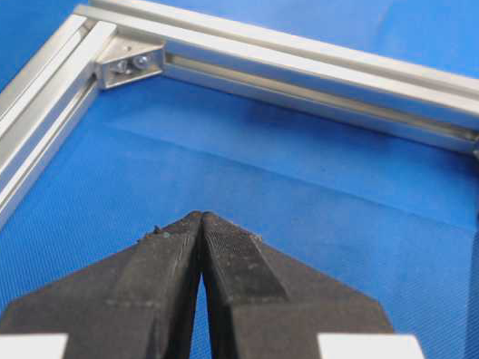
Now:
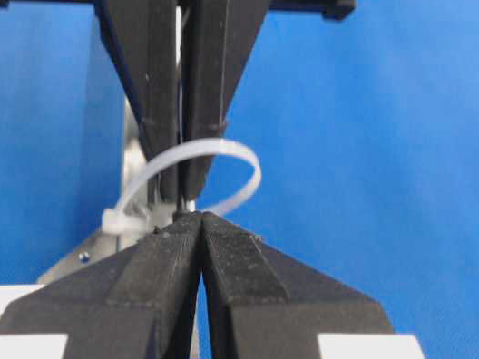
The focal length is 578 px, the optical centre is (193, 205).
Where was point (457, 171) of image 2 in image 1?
out of view
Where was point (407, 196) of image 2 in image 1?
out of view
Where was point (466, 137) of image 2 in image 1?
out of view
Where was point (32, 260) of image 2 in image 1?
out of view
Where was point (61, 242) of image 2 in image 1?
out of view
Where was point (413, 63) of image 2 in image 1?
out of view
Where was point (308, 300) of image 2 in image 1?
on the gripper
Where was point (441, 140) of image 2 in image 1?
out of view
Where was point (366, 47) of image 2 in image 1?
out of view
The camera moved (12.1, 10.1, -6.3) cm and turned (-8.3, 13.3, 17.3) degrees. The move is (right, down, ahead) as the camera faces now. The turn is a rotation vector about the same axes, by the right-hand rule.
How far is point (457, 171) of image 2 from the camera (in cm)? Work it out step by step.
In image 1: out of view, so can't triangulate
Depth ~ 27.8 cm
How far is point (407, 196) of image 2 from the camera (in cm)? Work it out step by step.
In image 1: out of view, so can't triangulate
Depth ~ 26.8 cm
